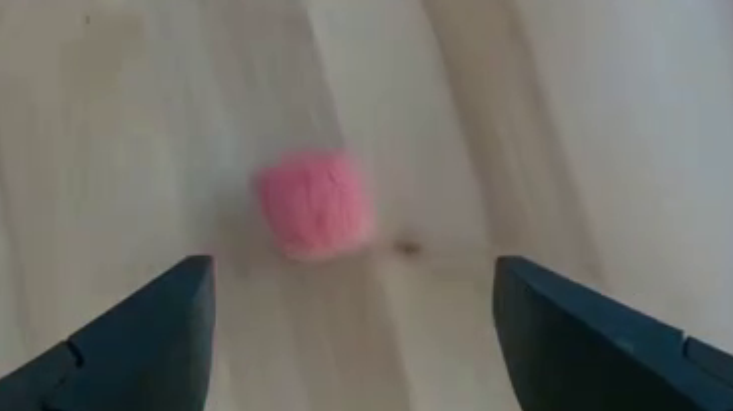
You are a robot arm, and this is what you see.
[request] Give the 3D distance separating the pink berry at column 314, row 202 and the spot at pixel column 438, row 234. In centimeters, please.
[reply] The distance is about 3.7 cm.
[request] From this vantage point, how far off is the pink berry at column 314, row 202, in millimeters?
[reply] Approximately 157 mm.
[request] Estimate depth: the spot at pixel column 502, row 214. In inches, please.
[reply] Approximately 7.0 in.
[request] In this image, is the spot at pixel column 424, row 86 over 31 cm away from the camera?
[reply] no
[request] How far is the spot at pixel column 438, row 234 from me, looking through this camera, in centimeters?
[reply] Roughly 17.5 cm from the viewpoint.
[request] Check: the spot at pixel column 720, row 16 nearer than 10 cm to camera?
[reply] no
